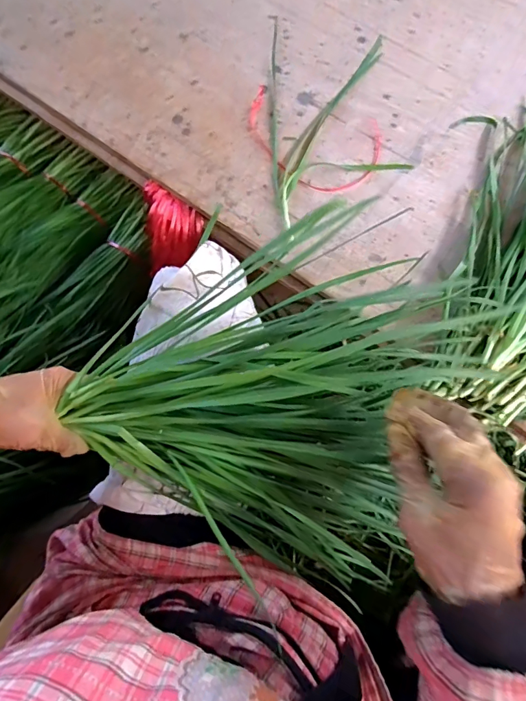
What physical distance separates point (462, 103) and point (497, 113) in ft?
0.15

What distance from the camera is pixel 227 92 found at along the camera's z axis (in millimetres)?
527

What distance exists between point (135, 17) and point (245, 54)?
0.16 metres

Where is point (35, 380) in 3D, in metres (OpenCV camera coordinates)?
(-0.181, 0.024, 0.329)

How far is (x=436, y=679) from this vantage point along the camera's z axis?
0.23 m

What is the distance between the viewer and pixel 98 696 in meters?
0.22

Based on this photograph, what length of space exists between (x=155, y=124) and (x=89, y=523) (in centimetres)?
48.5

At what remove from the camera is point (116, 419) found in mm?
334

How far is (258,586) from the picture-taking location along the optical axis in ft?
1.27

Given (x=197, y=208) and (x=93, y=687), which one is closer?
(x=93, y=687)

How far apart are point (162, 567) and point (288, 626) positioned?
4.92 inches

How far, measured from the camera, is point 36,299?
23.23 inches

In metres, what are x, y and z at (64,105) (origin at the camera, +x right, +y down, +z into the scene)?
(-0.256, -0.316, 0.532)

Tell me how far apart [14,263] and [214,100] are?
14.15 inches

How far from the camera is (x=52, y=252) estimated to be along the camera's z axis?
62.1cm

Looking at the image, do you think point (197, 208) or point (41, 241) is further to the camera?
point (41, 241)

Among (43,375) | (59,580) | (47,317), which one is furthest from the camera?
(47,317)

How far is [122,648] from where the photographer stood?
0.25 m

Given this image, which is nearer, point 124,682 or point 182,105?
point 124,682

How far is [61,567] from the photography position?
42.2cm

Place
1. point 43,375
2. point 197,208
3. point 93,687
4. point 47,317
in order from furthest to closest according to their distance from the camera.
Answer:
point 47,317
point 197,208
point 43,375
point 93,687

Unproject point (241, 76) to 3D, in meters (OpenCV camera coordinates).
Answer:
(-0.027, -0.353, 0.532)

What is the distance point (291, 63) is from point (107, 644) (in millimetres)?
641
